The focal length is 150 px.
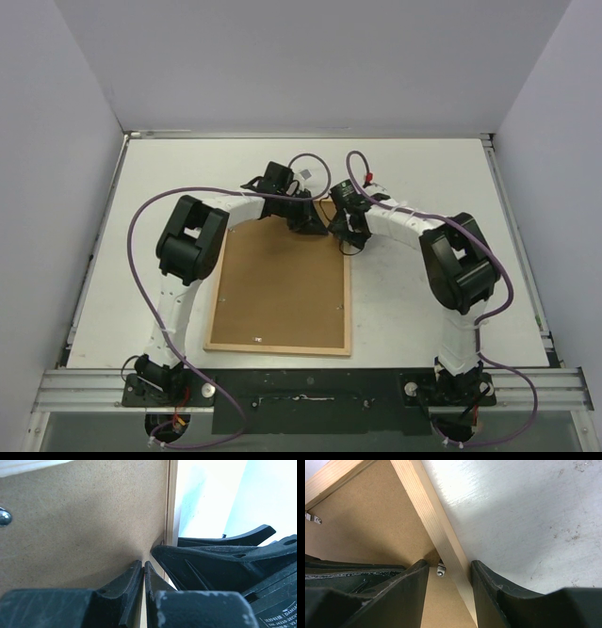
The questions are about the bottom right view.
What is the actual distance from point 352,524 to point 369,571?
6.4 centimetres

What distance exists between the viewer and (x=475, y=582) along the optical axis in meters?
0.13

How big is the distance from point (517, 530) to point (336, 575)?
15.4 centimetres

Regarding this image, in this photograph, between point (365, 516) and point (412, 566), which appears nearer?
point (412, 566)

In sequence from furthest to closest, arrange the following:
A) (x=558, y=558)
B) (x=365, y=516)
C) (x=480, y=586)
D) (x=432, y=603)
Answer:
(x=432, y=603) > (x=365, y=516) > (x=558, y=558) > (x=480, y=586)

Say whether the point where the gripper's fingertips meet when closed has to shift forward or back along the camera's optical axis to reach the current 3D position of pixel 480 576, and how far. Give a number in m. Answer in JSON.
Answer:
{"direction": "back", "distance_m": 0.044}

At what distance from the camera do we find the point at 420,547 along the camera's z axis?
0.15 m

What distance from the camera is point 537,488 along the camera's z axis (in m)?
0.12

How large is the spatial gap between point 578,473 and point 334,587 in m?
0.20

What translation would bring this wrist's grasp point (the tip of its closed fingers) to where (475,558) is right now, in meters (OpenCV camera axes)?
(0.026, -0.004, 0.000)

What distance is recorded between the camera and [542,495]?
0.385ft

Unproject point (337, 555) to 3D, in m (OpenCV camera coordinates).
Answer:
(-0.139, 0.014, 0.182)

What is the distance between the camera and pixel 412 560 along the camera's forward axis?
0.16m

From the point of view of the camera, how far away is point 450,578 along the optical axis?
0.16m

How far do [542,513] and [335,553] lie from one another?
0.22m

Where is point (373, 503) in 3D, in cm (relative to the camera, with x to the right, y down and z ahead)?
(-7.6, -3.9, 14.6)

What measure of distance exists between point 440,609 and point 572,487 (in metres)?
0.17

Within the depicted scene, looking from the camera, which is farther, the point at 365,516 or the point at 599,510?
the point at 365,516

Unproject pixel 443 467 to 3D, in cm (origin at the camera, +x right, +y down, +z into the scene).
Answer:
(-0.7, -6.3, 12.6)

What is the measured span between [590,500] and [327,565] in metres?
0.21

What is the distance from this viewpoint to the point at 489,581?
0.09 metres

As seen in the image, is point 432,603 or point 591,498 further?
point 432,603

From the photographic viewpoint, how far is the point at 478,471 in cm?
12.1

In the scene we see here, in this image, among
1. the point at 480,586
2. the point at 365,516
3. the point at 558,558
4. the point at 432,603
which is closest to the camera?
the point at 480,586

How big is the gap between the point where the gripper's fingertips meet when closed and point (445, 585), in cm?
3.0

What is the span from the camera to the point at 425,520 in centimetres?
13.1

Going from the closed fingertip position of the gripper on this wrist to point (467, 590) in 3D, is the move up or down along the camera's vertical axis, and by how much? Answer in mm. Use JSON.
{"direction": "down", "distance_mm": 26}
